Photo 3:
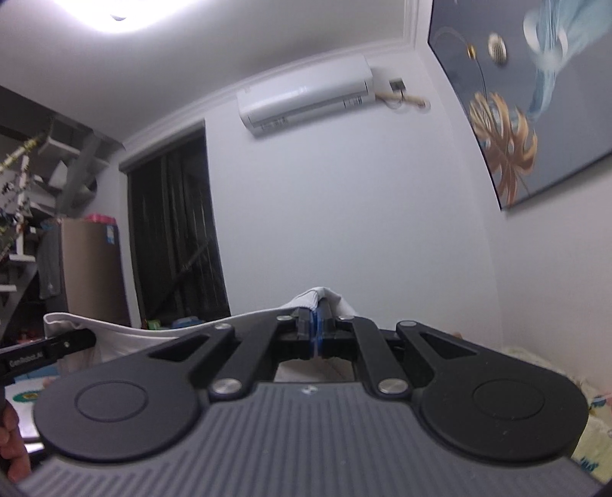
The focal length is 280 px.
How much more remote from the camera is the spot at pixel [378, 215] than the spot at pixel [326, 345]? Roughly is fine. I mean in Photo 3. 1.4 metres
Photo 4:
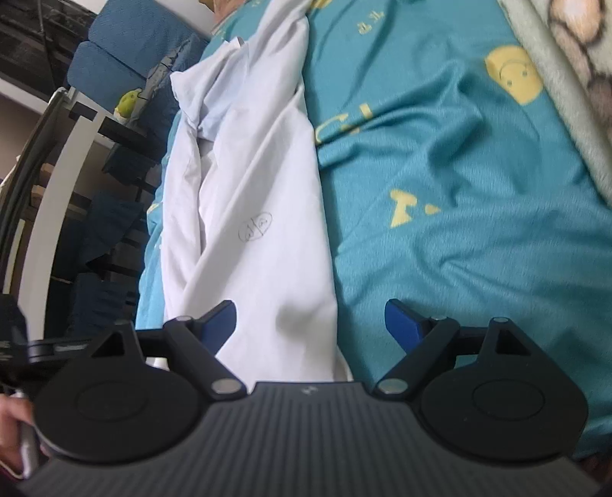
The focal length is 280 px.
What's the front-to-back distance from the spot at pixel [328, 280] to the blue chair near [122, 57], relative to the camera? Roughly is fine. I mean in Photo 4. 0.8 metres
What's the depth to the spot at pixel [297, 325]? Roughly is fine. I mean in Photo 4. 0.2 metres
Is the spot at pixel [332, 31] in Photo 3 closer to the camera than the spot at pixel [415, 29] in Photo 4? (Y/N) N
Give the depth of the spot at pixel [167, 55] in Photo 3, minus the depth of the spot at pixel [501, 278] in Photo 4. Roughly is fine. 1.2 metres
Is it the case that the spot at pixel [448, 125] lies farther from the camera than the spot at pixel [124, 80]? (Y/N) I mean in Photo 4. N
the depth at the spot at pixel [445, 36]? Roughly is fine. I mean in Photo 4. 0.2 metres
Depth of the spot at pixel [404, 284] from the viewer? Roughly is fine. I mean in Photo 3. 1.4 metres
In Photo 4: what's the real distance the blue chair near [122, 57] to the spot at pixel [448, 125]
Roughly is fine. 1.6 metres
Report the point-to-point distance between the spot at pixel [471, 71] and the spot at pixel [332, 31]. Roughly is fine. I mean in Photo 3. 1.0 metres
